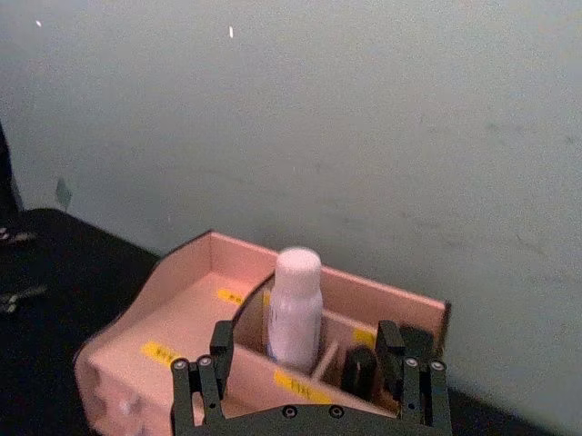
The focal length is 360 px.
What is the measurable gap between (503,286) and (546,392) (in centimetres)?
12.5

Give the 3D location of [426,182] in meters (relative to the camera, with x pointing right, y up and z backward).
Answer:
(0.139, 0.036, -0.360)

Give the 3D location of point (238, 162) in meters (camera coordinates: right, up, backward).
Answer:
(-0.067, 0.075, -0.482)

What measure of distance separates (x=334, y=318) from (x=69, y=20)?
2.043 feet

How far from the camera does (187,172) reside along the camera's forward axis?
0.541 m

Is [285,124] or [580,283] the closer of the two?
[580,283]

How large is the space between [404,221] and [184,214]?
0.351m

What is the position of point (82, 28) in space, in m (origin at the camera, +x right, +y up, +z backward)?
(-0.328, 0.302, -0.563)

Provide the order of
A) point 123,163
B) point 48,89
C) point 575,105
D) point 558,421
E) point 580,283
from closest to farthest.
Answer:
point 575,105 → point 580,283 → point 558,421 → point 123,163 → point 48,89

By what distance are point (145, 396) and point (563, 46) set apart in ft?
1.396

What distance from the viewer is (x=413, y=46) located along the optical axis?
327 millimetres

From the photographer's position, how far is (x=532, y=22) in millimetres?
278

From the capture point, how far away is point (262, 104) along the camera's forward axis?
0.433 m

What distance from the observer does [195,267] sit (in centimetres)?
42.0

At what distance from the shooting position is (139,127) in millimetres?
568

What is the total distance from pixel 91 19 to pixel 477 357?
2.318 ft

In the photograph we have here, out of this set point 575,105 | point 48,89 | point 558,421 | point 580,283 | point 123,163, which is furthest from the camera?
point 48,89

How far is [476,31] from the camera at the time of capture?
0.298m

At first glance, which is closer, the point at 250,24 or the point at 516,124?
the point at 516,124

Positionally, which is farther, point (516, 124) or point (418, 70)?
point (418, 70)

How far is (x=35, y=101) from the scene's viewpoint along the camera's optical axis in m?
0.706

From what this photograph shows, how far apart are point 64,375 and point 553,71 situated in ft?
1.819

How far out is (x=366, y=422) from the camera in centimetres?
10.3
